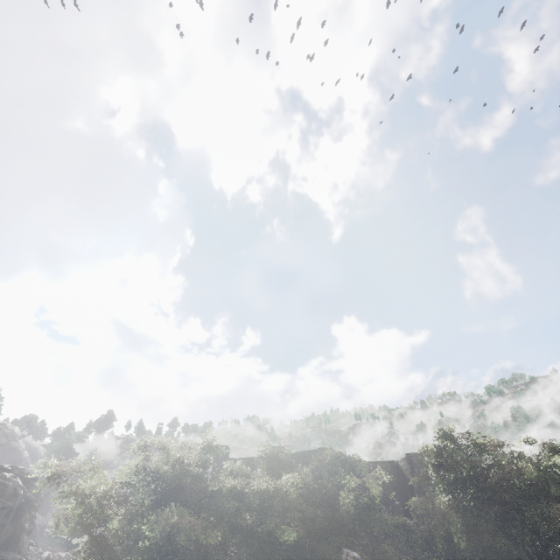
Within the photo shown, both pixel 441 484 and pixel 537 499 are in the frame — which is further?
pixel 441 484

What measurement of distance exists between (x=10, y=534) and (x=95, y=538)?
36.2 feet

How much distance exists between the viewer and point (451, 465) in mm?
16469

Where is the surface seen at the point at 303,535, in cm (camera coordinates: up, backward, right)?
(-1217, -1336, 111)

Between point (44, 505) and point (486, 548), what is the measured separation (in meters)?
63.8

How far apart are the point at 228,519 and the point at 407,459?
2321 cm

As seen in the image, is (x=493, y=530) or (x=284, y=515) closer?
(x=284, y=515)

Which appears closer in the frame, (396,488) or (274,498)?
(274,498)

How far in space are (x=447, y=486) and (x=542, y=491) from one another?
17.5 feet

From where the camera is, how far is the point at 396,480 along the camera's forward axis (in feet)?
103

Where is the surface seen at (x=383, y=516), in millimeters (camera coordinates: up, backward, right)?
(-13499, -15969, 5913)

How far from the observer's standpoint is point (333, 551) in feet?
45.4

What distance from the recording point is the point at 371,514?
47.9ft

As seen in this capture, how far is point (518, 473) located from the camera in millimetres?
13156

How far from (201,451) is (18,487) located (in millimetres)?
13772

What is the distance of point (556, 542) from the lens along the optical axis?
1305 centimetres

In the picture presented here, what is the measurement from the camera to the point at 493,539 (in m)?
14.1

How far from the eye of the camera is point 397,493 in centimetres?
3069

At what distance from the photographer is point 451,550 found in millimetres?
15258

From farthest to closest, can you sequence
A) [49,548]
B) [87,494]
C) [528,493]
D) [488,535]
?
[49,548] → [528,493] → [488,535] → [87,494]

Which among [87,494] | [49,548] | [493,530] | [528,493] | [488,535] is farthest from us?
[49,548]

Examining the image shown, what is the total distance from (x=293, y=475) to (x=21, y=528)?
19.5 m

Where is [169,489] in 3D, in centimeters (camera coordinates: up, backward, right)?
(-999, -1335, -528)
